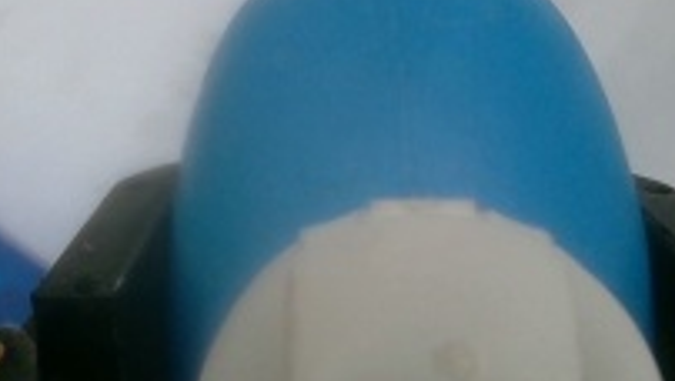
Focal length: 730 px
From where the picture was taken, the spot at (x=145, y=265) is about 8 centimeters away.
In this image, the depth of the spot at (x=549, y=148) is roughly 8 centimeters.
The picture puts the spot at (x=379, y=78) at a depth of 8 centimeters.
The spot at (x=272, y=202) appears at a camera distance of 7 centimeters.
The distance from the spot at (x=145, y=265) to the spot at (x=272, y=202) is 2 centimeters.
